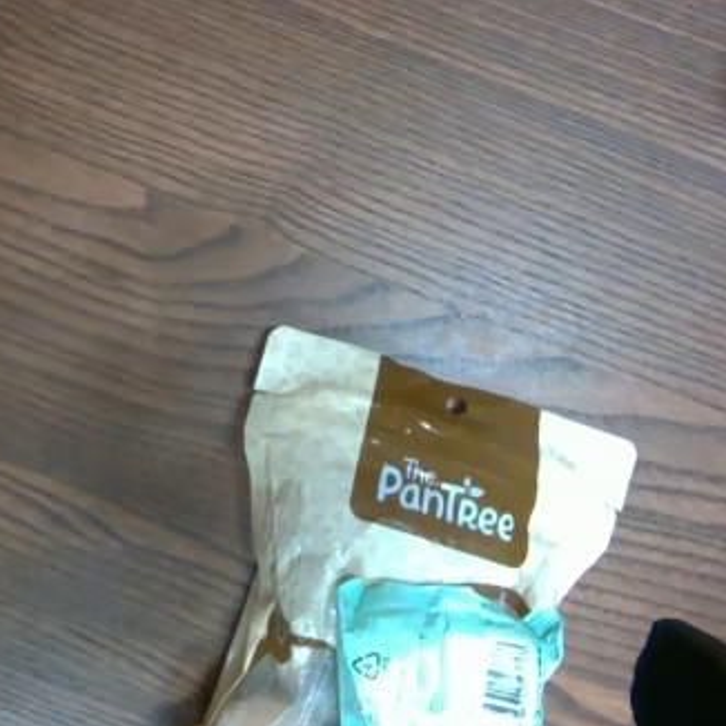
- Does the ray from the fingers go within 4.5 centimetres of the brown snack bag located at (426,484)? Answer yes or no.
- No
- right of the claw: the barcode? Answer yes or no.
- Yes
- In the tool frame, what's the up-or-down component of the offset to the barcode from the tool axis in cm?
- 10.9 centimetres down
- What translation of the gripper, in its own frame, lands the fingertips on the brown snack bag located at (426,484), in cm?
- 5.7 centimetres right, 6.8 centimetres down and 14.8 centimetres forward
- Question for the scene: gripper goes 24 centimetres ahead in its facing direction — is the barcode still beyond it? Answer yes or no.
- No
